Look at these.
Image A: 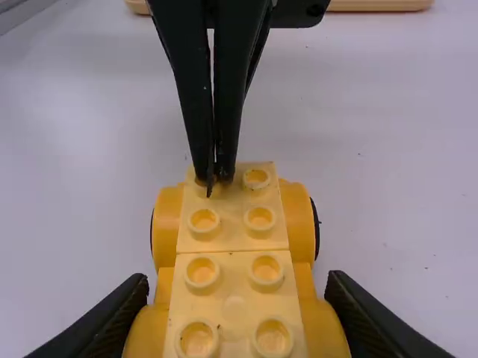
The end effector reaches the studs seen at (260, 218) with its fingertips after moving 0.006 m to the right, 0.023 m up and 0.006 m forward.
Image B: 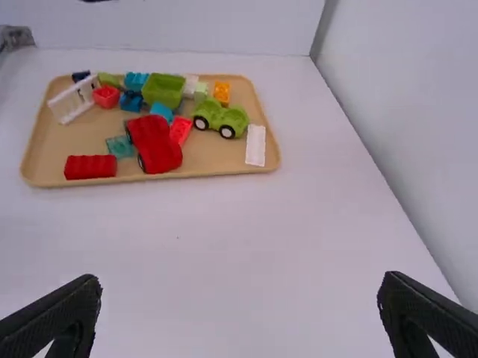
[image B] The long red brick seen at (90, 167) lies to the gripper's left.
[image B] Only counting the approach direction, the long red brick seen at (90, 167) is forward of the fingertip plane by 0.298 m.
